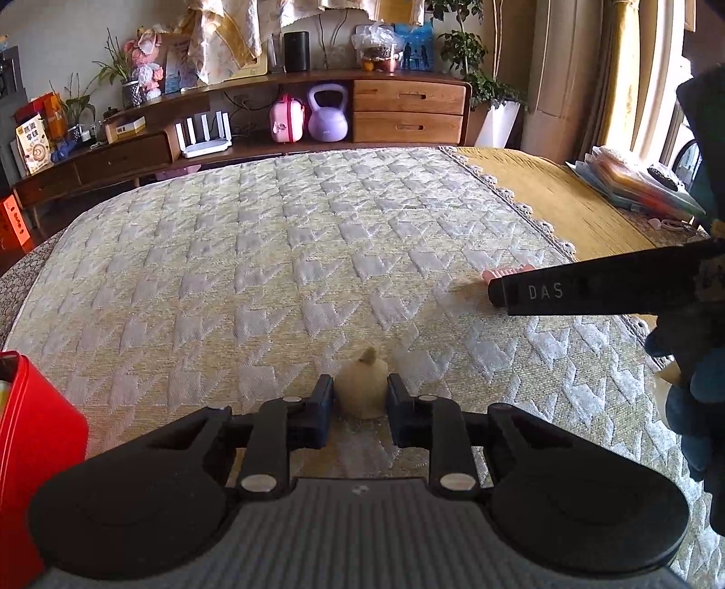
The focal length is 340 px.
Q: I need the depth offset of the quilted cover at column 281, row 271 relative to the spot at pixel column 512, row 488, please. Report lengths in metres. Just the number.
A: 0.19
Q: the spot at pixel column 356, row 112 further from lens than the spot at pixel column 310, row 159
(Y/N)
A: Y
Q: What's the z-distance of the spot at pixel column 453, row 106 from the camera in metres? Just the number.
A: 1.28
Q: If you measured straight from the spot at pixel column 442, row 115 to the quilted cover at column 281, row 271 with a ruler, what would you get in metres? Just the number.
A: 1.41
Q: Give the depth of the spot at pixel column 175, row 87 relative to the camera. Report lengths in metres. Just the number.
A: 1.25
Q: Give me the depth of the spot at pixel column 442, row 115. Report lengths in metres. Just the number.
A: 1.31
Q: Is the spot at pixel column 260, row 71 out past 0.7m from the camera? (Y/N)
A: Y
